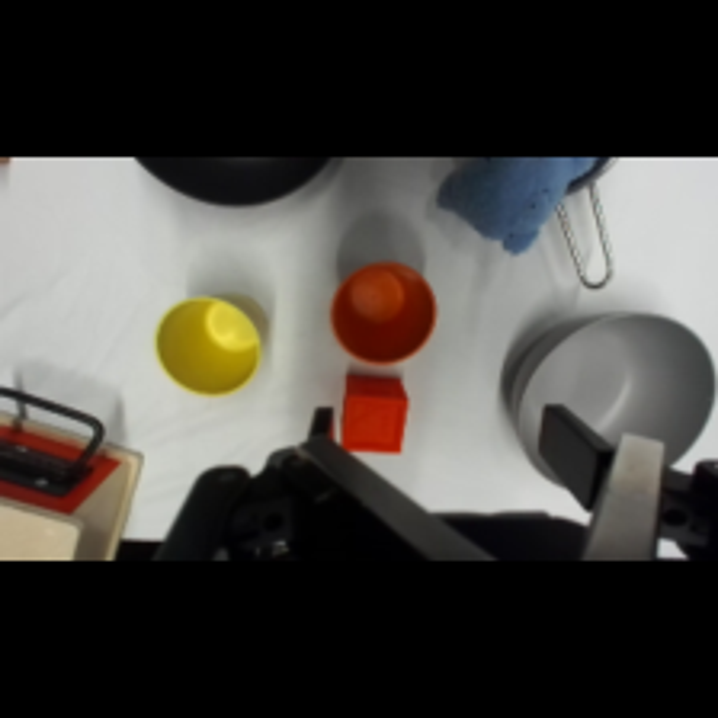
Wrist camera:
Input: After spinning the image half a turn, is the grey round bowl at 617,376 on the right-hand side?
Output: No.
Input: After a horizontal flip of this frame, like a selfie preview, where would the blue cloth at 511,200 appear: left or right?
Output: Left.
